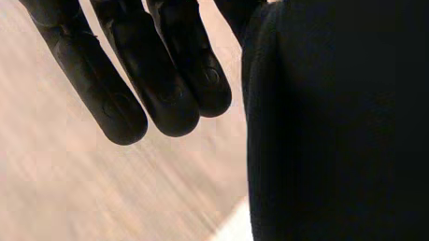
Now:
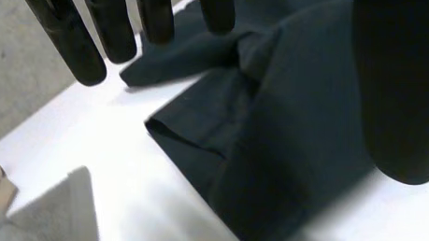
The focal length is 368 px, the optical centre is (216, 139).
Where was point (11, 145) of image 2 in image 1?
out of view
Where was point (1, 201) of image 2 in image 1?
out of view
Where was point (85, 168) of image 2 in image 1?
out of view
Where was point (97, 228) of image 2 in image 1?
out of view
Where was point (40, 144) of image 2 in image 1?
out of view
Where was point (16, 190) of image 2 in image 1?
out of view
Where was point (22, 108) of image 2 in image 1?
out of view
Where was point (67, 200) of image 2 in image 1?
out of view
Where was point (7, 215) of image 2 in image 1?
out of view
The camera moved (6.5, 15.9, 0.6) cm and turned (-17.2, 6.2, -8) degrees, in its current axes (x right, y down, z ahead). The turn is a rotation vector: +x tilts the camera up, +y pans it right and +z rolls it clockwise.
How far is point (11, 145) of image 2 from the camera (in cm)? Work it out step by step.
In image 1: out of view, so can't triangulate
Estimated depth ~ 55.4 cm
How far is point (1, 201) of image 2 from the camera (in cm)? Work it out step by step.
In image 1: out of view, so can't triangulate
Estimated depth ~ 39.2 cm
